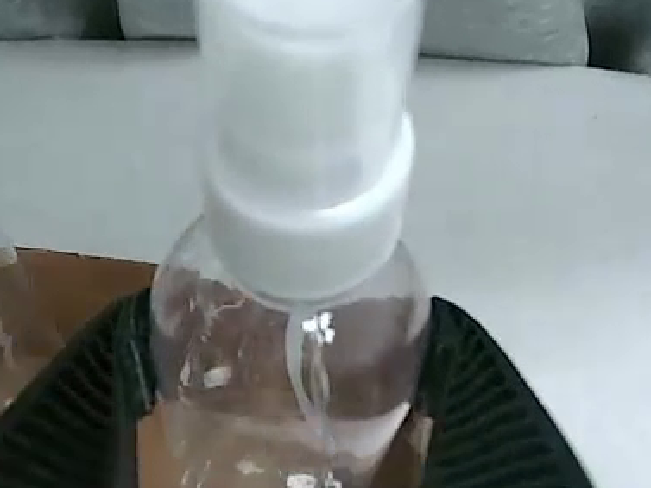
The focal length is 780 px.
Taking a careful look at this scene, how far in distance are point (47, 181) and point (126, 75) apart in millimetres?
78

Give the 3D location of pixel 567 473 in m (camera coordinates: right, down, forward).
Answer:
(0.029, 0.028, 0.096)

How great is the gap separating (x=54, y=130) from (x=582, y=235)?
238 mm

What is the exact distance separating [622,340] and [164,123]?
0.713 feet

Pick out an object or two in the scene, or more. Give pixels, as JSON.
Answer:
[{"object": "clear bottle", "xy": [289, 394]}]

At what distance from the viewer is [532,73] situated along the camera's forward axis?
37.7 cm

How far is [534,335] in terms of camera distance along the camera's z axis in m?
0.277

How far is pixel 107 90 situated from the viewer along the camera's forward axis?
377 millimetres

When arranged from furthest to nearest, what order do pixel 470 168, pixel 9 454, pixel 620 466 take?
1. pixel 470 168
2. pixel 620 466
3. pixel 9 454

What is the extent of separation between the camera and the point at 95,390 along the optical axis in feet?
0.360

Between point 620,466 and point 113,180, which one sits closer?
point 620,466

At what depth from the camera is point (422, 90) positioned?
0.374m

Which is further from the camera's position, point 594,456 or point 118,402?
point 594,456

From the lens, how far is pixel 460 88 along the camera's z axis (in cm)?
37.3

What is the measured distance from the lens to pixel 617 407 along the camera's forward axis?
0.256 m

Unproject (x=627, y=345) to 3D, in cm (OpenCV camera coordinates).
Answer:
(10.4, 3.5, 27.3)

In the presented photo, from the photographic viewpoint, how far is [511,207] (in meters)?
0.321

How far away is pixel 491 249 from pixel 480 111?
0.084 meters
